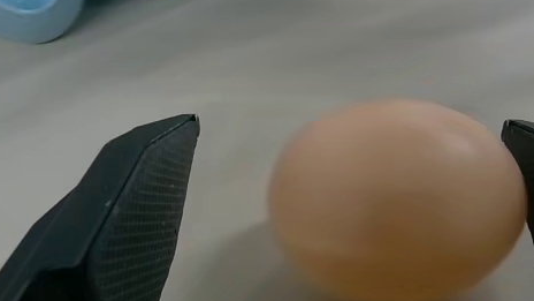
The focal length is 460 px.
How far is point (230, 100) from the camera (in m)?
0.128
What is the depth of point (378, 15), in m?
0.159
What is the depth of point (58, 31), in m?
0.154
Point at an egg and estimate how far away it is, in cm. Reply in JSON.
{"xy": [396, 197], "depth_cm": 7.2}
